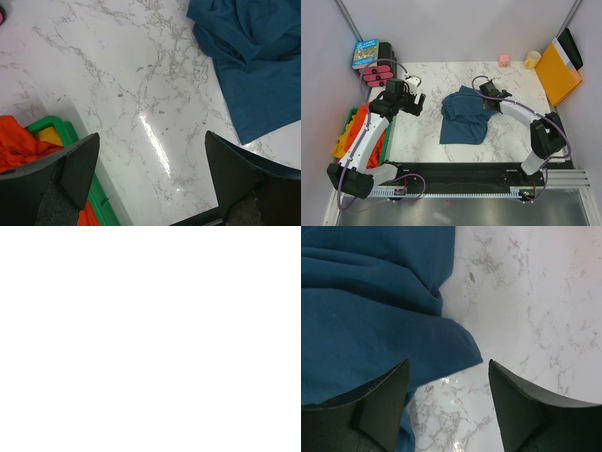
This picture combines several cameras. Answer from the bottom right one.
**Is the teal cloth at <371, 319> less than 6.7 centimetres away from where the picture was taken? Write 1 for yes and 0 for no.**
0

**Tell me: the spot at <540, 432> or the spot at <456, 275>, which is nearer the camera?**
The spot at <540, 432>.

**Of the spot at <493, 430> and the spot at <495, 396>, which is a longer way from the camera?**
The spot at <493, 430>.

**Range to the spot at <322, 373>?**
Approximately 16.2 centimetres.

**Give me the depth of the spot at <420, 408>.**
Approximately 23.7 centimetres.

**I want to know how far the spot at <479, 409> is from the camera.**
Approximately 25.6 centimetres.

